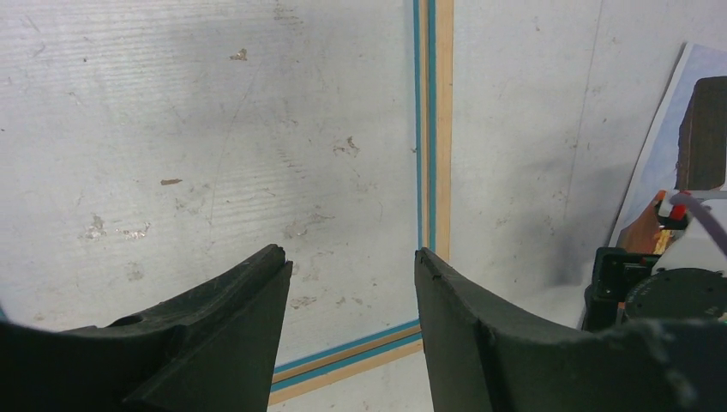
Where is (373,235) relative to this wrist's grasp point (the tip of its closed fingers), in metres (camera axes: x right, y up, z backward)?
(0.015, -0.004, -0.165)

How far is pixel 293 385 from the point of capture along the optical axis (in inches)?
13.23

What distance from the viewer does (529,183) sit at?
0.361 metres

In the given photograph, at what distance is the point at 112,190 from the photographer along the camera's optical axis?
232mm

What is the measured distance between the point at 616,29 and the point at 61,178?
0.452 m

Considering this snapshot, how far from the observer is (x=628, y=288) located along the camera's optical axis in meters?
0.327

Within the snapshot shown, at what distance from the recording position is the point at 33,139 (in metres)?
0.208

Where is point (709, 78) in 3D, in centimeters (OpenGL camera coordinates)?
(38.2, 14.5, -40.3)

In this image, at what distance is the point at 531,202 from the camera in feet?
1.215

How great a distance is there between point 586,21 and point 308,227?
11.71 inches

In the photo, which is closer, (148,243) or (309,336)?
(148,243)

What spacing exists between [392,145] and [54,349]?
26.6 centimetres

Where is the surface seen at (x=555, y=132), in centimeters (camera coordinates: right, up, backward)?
(18.5, 7.4, -35.1)

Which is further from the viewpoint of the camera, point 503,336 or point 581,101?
point 581,101

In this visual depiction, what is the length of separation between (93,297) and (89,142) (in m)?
0.106

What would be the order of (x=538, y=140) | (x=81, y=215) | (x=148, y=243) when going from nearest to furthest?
(x=81, y=215) < (x=148, y=243) < (x=538, y=140)

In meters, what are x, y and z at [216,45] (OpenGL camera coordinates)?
(-0.088, 0.101, -0.225)

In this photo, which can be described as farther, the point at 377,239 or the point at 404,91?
the point at 377,239

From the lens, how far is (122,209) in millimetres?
237

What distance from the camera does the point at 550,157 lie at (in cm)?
35.9

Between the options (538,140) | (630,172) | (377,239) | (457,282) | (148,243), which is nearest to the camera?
(457,282)

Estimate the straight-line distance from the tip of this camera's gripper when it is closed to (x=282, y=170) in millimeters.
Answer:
137

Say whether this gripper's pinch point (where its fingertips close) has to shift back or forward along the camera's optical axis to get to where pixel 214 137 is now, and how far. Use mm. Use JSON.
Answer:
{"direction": "forward", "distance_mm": 93}

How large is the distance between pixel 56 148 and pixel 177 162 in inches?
2.53

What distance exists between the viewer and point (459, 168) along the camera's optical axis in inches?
12.77

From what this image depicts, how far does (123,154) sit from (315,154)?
4.83 inches

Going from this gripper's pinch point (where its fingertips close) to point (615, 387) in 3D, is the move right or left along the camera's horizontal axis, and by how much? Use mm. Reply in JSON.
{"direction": "right", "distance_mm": 29}
